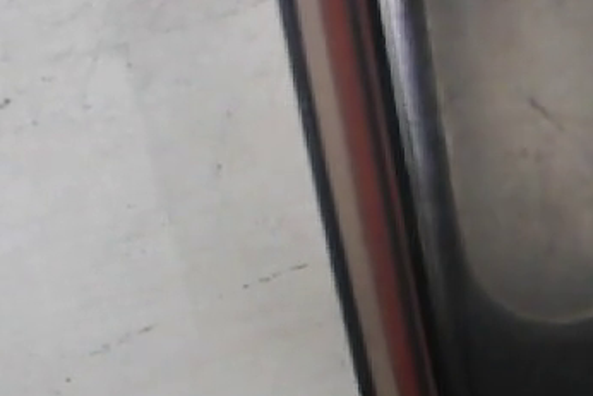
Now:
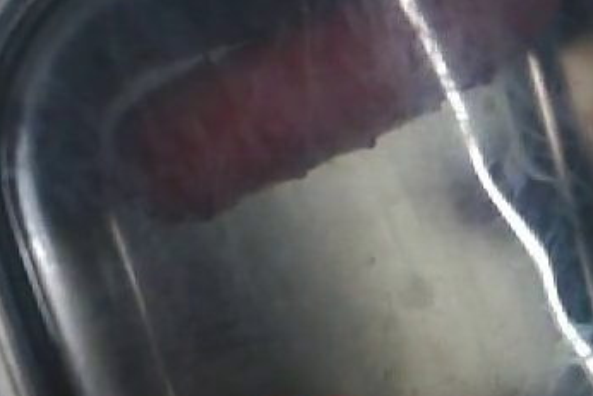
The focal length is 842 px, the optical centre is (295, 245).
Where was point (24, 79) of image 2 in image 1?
out of view
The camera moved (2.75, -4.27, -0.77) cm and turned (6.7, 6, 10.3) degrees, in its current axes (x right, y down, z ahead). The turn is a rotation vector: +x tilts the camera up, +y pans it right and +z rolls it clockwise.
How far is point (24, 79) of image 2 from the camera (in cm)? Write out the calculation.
Same point in image 1: out of view, so can't triangulate
Depth by eye ≈ 17.1 cm
